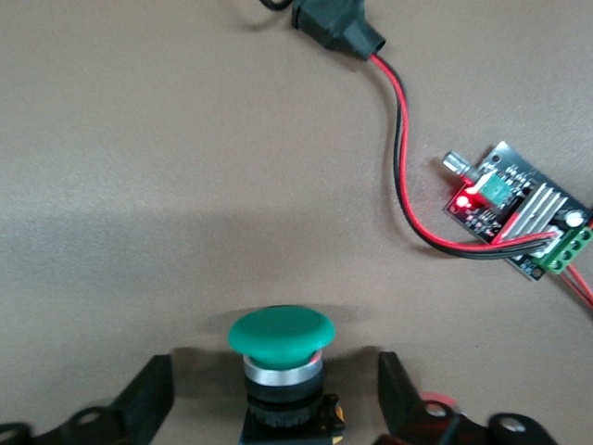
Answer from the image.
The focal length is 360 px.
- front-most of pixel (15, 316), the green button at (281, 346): green button at (281, 346)
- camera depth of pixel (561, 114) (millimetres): 147
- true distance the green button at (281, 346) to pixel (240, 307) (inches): 1.3
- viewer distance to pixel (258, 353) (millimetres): 122
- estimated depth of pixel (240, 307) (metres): 0.148
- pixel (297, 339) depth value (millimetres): 123
